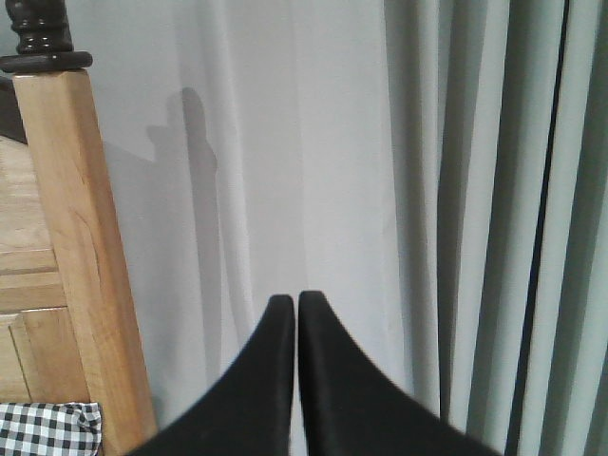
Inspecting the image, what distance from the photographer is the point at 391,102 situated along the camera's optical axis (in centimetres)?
70.8

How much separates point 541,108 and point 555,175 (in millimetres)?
109

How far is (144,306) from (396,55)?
21.53 inches

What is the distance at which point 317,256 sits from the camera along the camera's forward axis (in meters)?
0.721

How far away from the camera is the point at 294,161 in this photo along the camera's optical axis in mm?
687

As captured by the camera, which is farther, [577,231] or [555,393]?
[555,393]

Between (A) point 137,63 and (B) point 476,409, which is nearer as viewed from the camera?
(A) point 137,63

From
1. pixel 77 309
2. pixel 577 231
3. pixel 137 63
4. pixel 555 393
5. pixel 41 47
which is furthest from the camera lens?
pixel 555 393

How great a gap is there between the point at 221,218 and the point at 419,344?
43.7cm

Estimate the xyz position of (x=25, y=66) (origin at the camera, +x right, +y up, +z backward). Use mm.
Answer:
(-285, 149, -502)

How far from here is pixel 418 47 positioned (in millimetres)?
706

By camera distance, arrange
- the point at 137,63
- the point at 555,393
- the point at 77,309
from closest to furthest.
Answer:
the point at 77,309 → the point at 137,63 → the point at 555,393

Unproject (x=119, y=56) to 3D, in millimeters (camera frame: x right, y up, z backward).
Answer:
(-244, 210, -659)

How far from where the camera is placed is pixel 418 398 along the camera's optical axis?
2.944 feet

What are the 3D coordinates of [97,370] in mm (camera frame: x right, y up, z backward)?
(-263, -216, -633)

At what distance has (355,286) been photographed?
0.722m

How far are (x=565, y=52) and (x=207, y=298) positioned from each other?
65.6 centimetres

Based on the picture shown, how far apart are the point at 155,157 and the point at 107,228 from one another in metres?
0.151

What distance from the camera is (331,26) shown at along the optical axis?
638 mm

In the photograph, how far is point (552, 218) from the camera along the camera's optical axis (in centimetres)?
77.6

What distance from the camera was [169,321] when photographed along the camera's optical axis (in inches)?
29.67

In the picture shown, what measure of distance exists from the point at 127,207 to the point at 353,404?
0.697 metres

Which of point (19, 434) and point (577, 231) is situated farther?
point (577, 231)
